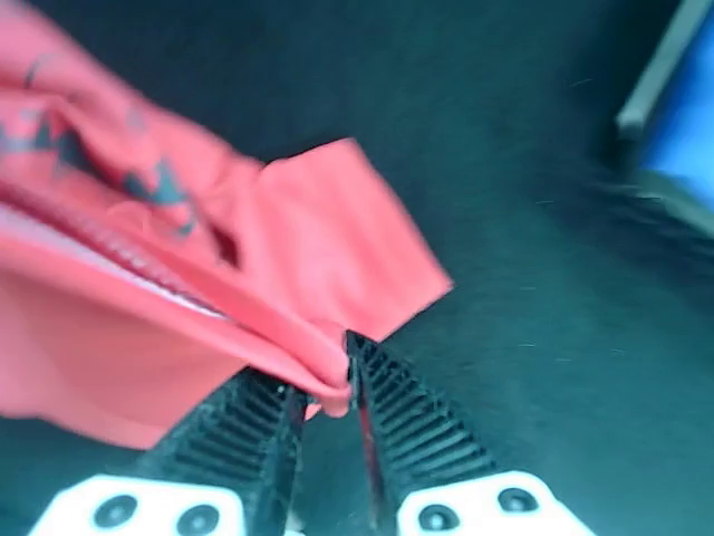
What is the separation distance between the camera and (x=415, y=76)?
0.212 meters

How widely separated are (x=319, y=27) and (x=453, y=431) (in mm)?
175

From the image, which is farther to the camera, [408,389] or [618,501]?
[618,501]

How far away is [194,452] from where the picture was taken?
0.086 metres

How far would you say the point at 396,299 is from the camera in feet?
0.721

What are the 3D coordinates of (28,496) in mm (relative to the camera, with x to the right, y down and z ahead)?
(-157, 104, 229)

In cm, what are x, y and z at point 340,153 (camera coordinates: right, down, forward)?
(-1.3, -4.9, 21.4)

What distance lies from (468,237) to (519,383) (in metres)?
0.075

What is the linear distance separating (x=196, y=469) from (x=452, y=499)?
4.2 centimetres

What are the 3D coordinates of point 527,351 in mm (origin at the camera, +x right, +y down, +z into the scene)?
(73, 39, 238)

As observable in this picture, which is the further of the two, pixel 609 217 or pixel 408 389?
pixel 609 217

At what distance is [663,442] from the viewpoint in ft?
0.823

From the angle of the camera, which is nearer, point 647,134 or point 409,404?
point 409,404

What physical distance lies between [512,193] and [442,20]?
0.258 feet

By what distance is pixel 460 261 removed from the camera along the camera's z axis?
22.8 centimetres

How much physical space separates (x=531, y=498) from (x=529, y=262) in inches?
6.48

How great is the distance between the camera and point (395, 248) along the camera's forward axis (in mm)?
218

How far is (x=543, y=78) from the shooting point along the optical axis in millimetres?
217

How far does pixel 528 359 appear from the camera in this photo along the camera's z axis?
0.782 ft

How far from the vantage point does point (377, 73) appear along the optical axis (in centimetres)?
21.1

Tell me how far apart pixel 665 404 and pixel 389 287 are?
15.1cm
